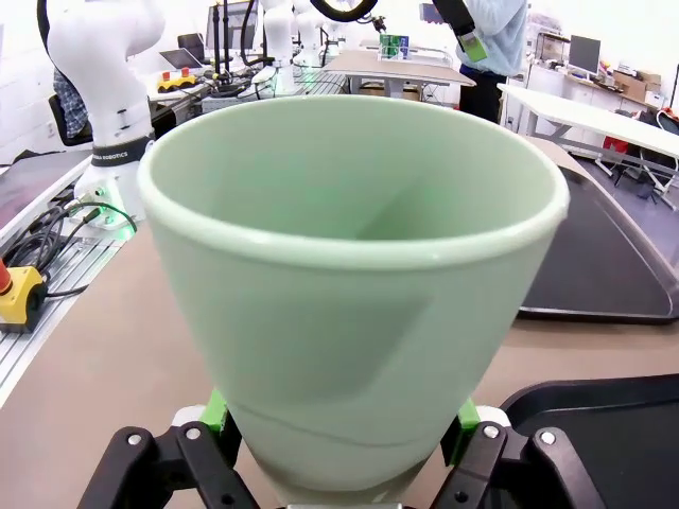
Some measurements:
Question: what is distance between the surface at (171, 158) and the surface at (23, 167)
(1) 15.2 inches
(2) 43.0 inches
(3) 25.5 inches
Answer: 2

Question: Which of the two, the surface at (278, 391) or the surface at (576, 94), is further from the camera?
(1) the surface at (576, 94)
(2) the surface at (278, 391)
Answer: 1

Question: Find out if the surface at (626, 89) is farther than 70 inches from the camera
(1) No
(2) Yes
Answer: 2

